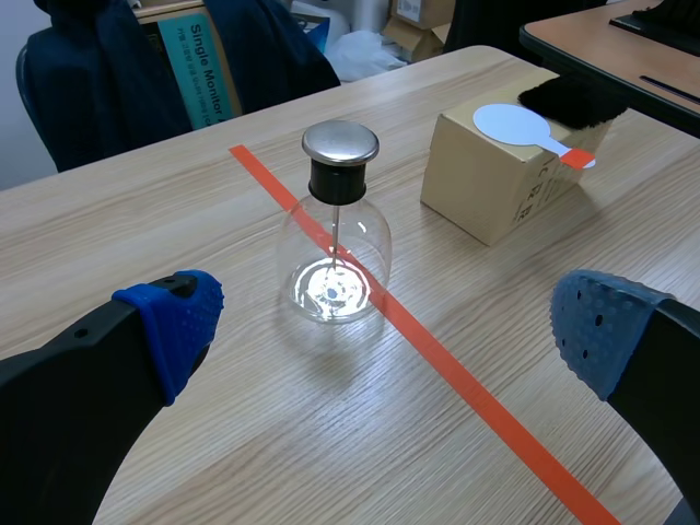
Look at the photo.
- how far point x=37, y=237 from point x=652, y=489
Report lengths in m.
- 0.559 m
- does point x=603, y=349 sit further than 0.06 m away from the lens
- Yes
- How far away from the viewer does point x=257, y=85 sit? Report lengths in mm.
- 624 mm
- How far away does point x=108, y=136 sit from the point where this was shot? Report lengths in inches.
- 21.9 in
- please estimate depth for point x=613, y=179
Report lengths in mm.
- 513 mm
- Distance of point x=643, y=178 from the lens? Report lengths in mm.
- 516 mm
